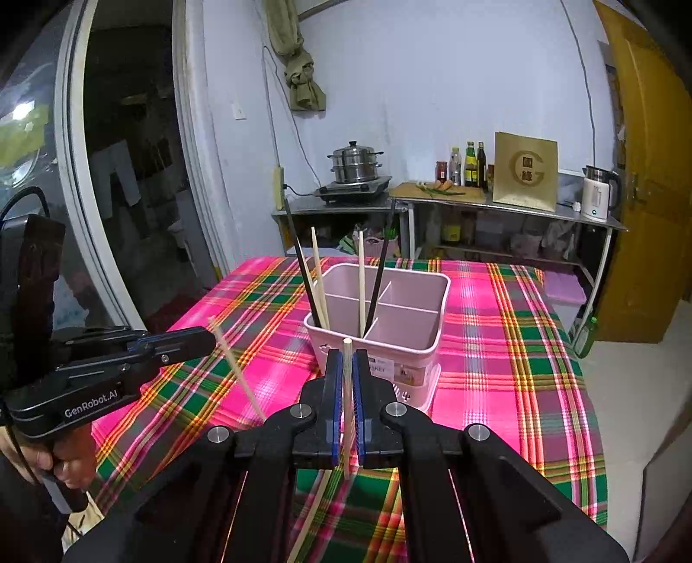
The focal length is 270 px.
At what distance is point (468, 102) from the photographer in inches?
42.43

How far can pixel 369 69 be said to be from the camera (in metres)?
1.176

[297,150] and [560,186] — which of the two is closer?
[560,186]

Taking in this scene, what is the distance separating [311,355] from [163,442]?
0.891 ft

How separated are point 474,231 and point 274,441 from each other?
152.5 cm

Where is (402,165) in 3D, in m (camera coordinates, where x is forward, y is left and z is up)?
(1.441, -0.344, 0.745)

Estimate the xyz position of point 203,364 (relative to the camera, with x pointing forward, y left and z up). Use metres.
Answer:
(0.403, 0.244, -0.127)

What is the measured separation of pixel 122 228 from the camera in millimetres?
2069

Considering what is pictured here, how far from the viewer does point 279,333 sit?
456 mm

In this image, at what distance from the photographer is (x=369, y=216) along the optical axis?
1.311m

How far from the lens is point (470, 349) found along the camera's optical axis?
0.361 metres

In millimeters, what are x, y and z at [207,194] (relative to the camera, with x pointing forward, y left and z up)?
(1089, 649, 459)

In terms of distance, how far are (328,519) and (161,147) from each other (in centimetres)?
327.8

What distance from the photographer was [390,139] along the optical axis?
1382 millimetres

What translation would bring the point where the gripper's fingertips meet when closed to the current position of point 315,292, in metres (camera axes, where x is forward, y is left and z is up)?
(0.179, 0.034, 0.034)

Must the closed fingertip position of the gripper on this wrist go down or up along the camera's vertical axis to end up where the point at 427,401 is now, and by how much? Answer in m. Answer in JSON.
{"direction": "down", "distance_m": 0.098}

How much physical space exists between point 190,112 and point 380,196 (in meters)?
1.056

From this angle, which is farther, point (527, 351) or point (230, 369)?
point (230, 369)

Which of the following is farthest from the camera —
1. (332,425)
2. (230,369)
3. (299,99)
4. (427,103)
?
(299,99)

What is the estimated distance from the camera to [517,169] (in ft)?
2.730

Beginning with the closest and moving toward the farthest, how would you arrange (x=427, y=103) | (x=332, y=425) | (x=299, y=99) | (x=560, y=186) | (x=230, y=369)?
(x=332, y=425) → (x=230, y=369) → (x=560, y=186) → (x=427, y=103) → (x=299, y=99)

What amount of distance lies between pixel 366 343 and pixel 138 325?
107.0 cm

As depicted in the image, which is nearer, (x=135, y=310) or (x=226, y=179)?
(x=135, y=310)

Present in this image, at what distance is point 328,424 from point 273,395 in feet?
0.980

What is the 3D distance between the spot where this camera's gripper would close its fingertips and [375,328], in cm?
16.5

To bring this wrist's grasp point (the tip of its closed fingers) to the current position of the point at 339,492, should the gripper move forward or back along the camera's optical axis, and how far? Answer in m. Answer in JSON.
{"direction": "forward", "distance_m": 0.086}

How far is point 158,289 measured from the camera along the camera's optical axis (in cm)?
234.3
